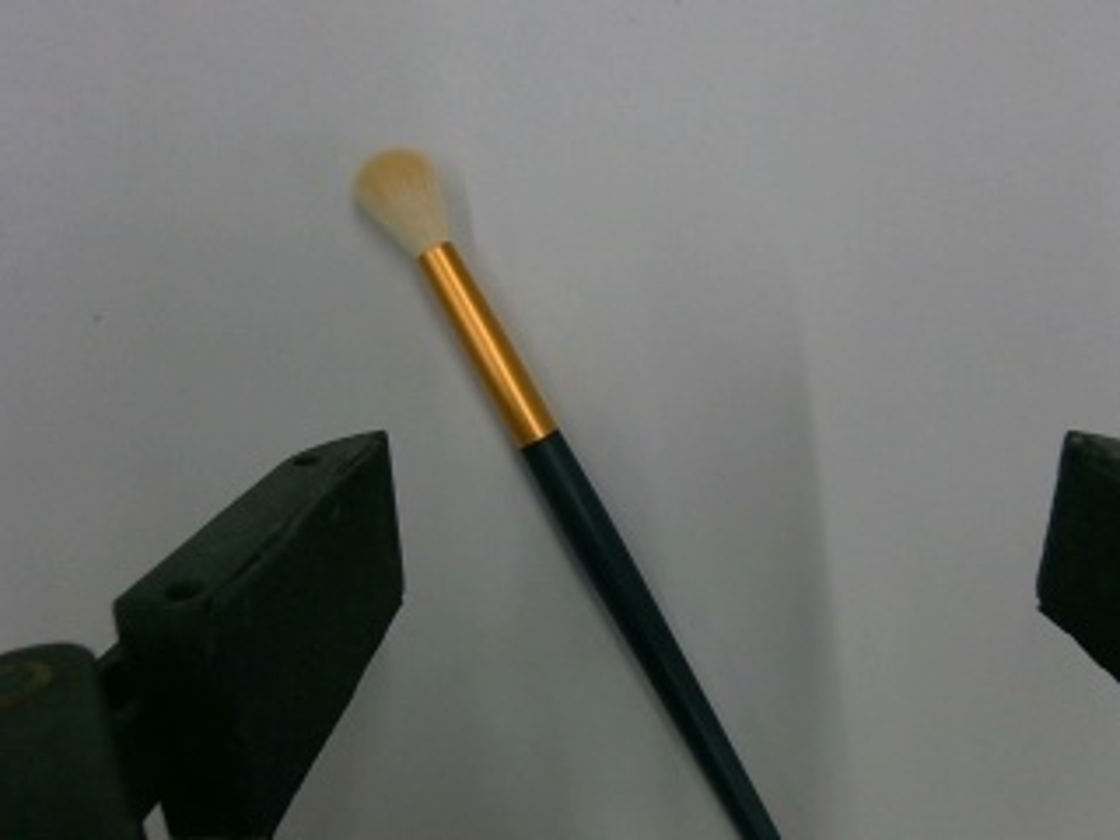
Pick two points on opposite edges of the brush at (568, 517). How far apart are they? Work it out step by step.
Actual size: about 11.2 cm
Edge pixels: (379, 154), (686, 743)
Apparent size = sqrt((686 - 379)^2 + (743 - 154)^2) = 664 px
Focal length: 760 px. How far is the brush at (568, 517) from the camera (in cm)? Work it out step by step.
Depth = focal length * actual size / apparent size = 760 * 11.2 / 664 = 12.8 cm
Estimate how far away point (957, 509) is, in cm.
15.1
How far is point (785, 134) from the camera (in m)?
0.14
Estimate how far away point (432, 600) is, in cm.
12.5
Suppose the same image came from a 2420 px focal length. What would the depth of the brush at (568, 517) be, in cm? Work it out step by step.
Depth = focal length * actual size / apparent size = 2420 * 11.2 / 664 = 40.8 cm
